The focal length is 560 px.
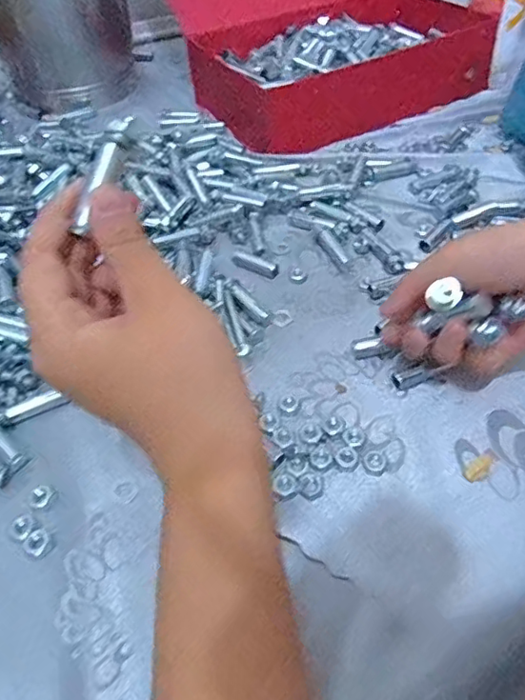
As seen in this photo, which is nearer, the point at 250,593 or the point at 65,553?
the point at 250,593

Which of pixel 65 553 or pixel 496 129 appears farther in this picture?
pixel 496 129

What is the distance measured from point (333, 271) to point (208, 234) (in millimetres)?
110

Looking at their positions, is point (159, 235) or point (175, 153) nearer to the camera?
point (159, 235)

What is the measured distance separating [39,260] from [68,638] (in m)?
0.175

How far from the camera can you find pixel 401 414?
0.341 m

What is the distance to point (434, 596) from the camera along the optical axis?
274mm

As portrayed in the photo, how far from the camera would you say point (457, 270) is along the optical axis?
0.304 metres

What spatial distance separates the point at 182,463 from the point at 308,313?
0.709ft

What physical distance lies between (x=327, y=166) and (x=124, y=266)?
14.29 inches

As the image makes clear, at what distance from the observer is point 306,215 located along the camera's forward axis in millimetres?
474

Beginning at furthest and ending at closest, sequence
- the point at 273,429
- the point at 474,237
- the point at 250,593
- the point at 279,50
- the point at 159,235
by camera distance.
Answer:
the point at 279,50, the point at 159,235, the point at 273,429, the point at 474,237, the point at 250,593

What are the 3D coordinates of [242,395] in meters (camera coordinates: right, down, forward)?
(-0.007, 0.017, 0.222)

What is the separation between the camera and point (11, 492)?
1.061 feet

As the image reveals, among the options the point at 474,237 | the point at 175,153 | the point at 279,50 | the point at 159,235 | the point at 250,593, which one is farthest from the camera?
the point at 279,50

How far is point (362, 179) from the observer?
0.506m

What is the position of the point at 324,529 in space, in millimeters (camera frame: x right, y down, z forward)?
(32, 91, 298)

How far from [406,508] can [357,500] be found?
26 millimetres

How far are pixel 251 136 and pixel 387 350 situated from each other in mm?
417

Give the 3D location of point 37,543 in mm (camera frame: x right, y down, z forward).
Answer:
(-115, 98, 304)

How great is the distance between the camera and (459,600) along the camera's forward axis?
10.75 inches

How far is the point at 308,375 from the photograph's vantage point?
366 millimetres

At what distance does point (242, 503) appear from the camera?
8.14 inches
